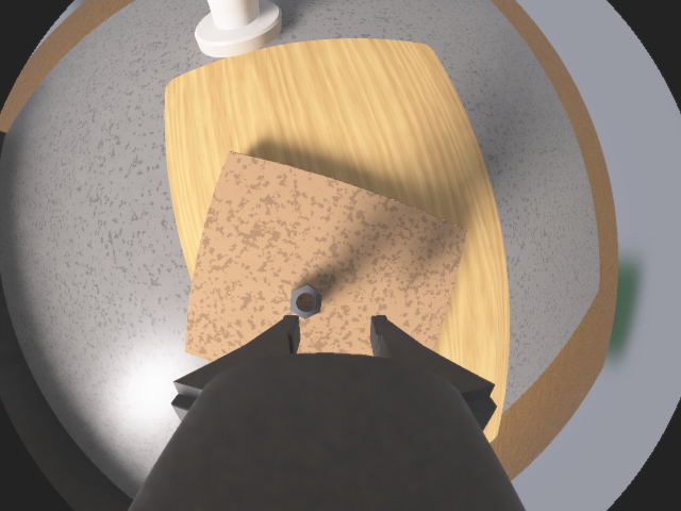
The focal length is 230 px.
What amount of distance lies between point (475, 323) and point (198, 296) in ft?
0.82

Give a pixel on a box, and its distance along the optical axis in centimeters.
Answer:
(321, 248), 14.9 centimeters

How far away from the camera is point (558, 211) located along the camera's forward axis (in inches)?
9.14

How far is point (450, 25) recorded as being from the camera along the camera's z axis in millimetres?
184

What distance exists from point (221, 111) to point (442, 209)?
209 millimetres

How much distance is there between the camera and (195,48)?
132 millimetres

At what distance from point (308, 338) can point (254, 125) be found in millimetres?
167

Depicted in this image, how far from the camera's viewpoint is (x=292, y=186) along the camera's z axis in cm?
14.3

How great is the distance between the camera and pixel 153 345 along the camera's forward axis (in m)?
0.15

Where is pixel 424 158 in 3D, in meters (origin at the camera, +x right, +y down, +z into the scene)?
(0.074, -0.086, 0.182)

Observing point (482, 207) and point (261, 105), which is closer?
point (261, 105)

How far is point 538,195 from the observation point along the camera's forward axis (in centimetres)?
21.9

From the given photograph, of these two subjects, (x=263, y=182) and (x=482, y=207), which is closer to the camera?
(x=263, y=182)

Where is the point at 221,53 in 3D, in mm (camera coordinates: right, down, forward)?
(-111, -189, 135)

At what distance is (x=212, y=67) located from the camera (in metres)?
0.14

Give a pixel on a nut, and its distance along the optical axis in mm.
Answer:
(305, 310), 143 mm

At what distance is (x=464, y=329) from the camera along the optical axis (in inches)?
7.91

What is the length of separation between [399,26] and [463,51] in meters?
0.10

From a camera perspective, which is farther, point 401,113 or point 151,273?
point 401,113
